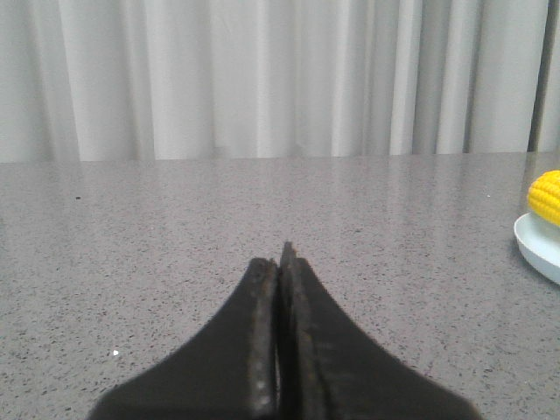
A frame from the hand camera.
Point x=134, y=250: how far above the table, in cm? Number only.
0.0

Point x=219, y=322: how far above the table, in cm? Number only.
12.0

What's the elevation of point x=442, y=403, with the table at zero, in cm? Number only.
12.4

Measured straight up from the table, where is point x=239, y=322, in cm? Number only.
12.0

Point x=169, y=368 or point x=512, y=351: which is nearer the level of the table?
point x=512, y=351

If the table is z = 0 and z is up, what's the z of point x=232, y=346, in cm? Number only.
12.2

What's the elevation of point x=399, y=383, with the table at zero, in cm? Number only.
12.3

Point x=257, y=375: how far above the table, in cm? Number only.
12.3

